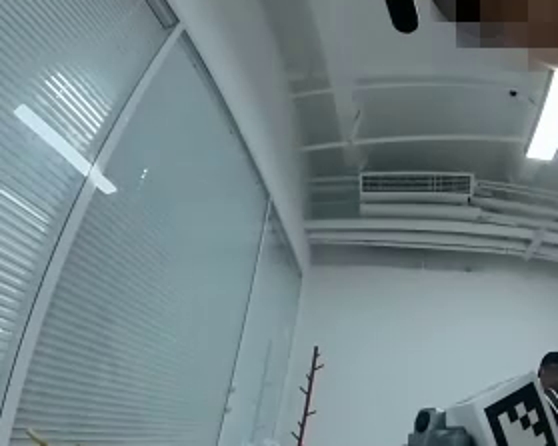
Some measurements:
farther of the spot at <467, 255> and the spot at <7, 131>	The spot at <467, 255>
the spot at <303, 77> range from camera	2.39 m
estimated depth of the spot at <59, 407>	0.47 m
depth of the spot at <431, 233>	2.51 m
Distance (the spot at <303, 77>, the spot at <59, 407>)	2.53 m
distance from camera to the spot at <461, 307>	2.48 m
